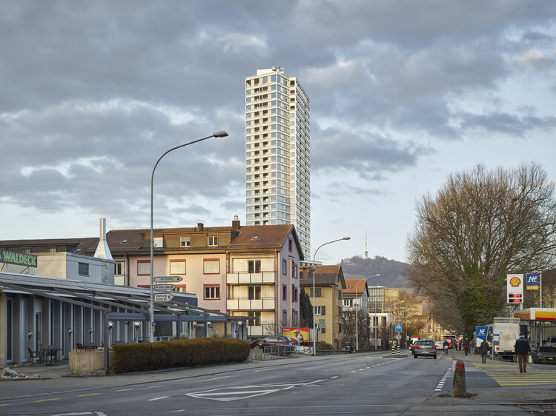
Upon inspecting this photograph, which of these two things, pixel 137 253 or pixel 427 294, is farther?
pixel 137 253

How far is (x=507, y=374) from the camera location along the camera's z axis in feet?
87.3

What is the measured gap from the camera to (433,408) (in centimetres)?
1391

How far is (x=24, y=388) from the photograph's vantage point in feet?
64.6

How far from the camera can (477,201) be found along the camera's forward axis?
174 feet

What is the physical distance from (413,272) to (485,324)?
23.4ft

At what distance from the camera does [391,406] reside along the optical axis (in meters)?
14.3

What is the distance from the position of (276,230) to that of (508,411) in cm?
5897

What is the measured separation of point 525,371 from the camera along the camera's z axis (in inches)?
1077

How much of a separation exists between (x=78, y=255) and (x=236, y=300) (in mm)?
24270

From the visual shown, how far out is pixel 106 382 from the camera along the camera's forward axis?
73.0 ft

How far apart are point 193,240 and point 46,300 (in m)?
38.5

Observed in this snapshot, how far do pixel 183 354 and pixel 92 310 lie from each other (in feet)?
29.7

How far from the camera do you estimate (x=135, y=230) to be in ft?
247

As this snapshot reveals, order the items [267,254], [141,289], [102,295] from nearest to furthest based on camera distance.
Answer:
[102,295] < [141,289] < [267,254]

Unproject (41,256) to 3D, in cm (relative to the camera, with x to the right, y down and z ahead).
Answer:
(-1543, 317, 4497)

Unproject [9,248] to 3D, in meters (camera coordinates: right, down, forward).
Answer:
(-25.95, 3.90, 66.44)

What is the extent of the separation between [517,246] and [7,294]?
37.5 meters

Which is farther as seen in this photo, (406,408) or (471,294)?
(471,294)

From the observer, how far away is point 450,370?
100 ft

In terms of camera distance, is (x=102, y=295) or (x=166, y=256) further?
(x=166, y=256)

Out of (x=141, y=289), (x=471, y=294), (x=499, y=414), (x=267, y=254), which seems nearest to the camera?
(x=499, y=414)

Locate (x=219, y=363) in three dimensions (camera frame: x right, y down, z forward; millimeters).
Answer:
(-2891, 7620, 33750)
